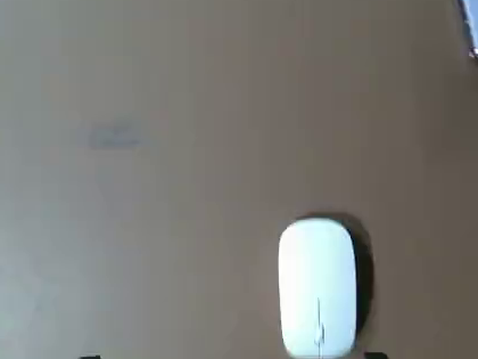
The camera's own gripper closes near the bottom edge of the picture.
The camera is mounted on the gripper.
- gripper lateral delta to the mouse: Right: 5 centimetres
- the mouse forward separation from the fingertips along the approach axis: 17 centimetres
